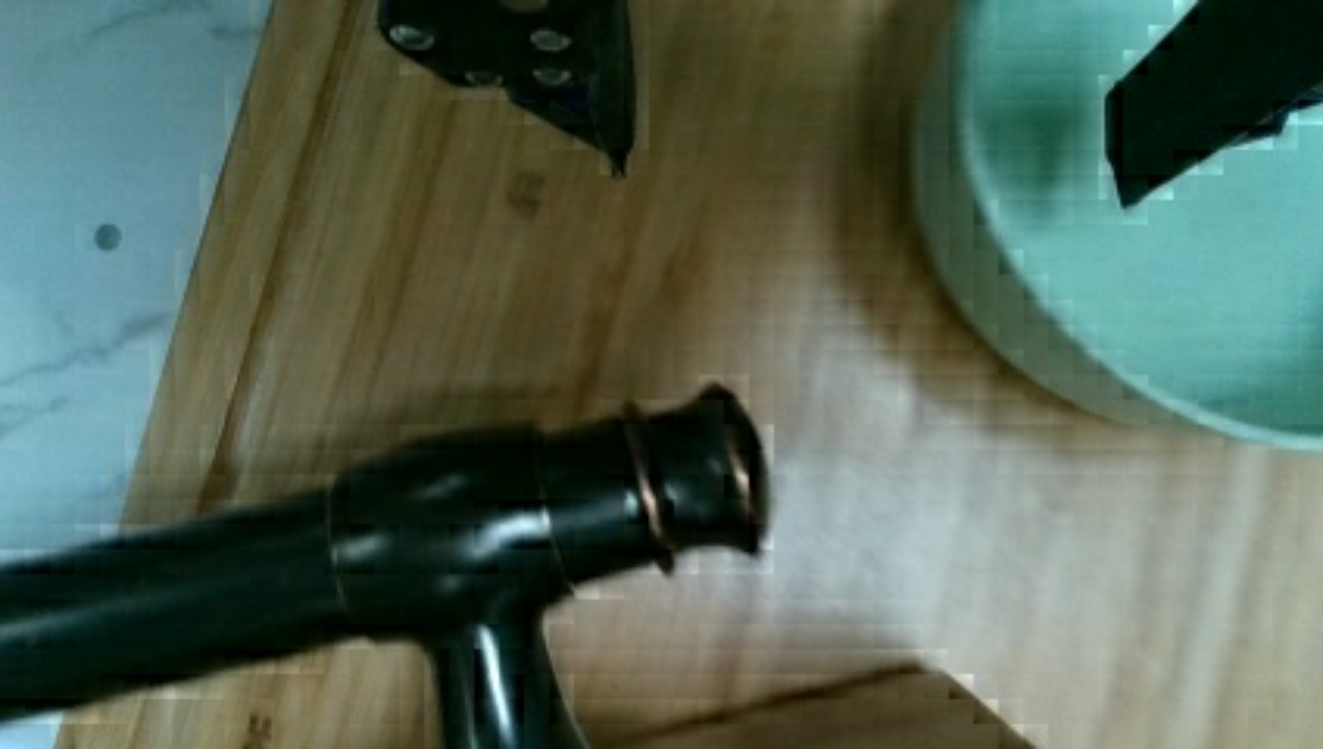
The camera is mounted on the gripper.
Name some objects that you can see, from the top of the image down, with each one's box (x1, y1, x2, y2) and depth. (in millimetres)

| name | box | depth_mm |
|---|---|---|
| light green bowl | [914, 0, 1323, 449] | 203 |
| black metal faucet | [0, 387, 768, 749] | 127 |

